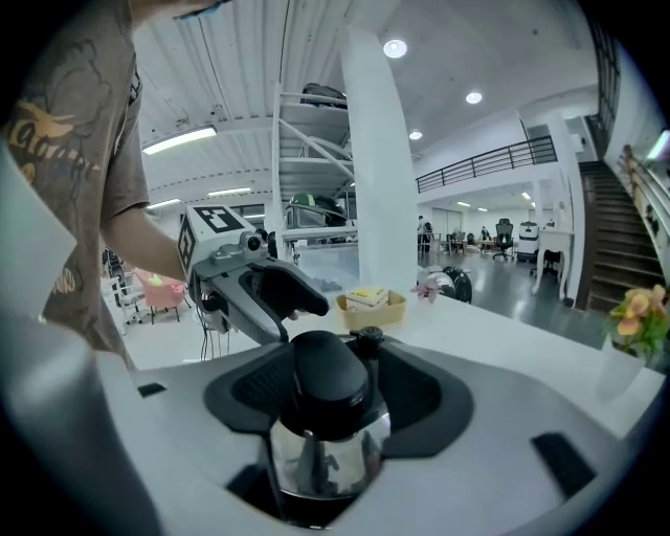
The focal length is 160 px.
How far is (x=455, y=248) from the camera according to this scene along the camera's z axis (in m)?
4.73

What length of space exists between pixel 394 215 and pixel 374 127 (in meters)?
0.47

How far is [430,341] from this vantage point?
0.26 meters

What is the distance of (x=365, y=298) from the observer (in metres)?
0.35

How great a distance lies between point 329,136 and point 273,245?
4.774 feet

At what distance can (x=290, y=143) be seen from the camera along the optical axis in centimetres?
119.6

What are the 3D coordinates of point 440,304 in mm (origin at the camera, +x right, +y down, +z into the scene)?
(305, 114, 400)

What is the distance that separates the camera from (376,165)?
673 mm

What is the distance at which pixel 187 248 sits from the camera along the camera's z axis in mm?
134

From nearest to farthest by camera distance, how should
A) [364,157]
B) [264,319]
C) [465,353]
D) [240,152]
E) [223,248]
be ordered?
[264,319] < [223,248] < [465,353] < [364,157] < [240,152]

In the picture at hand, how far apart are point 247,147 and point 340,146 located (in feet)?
7.73

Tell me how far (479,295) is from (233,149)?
4.58 meters

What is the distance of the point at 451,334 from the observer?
262 millimetres

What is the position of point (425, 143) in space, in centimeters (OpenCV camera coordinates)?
(389.7, -520.0, 522.6)

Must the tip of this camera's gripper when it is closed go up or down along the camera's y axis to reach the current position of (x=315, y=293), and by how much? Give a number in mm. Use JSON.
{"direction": "up", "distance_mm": 21}

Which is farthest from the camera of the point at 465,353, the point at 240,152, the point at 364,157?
the point at 240,152

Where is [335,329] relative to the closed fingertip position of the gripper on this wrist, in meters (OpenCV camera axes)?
(0.009, 0.096, 0.243)

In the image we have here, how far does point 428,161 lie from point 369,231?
7.61 m

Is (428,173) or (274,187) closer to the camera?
(274,187)

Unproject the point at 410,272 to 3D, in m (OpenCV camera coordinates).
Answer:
(0.404, 0.041, 0.788)

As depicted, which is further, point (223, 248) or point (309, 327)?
point (309, 327)

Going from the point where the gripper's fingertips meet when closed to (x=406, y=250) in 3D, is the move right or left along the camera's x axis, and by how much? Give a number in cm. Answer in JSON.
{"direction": "right", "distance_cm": 37.5}

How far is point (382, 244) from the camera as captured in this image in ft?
2.41

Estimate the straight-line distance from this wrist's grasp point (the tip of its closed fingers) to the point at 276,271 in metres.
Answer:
0.10

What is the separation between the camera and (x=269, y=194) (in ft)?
14.74

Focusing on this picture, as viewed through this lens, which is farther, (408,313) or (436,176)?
(436,176)

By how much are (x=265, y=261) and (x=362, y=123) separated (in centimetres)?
91.6
